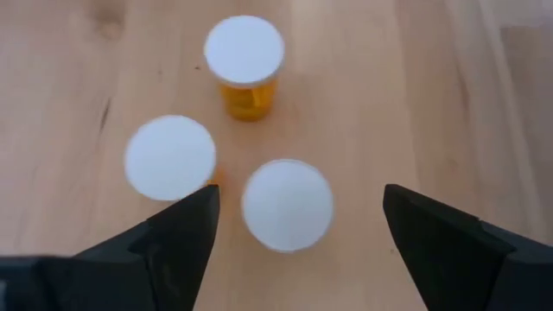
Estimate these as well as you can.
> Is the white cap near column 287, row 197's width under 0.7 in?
nope
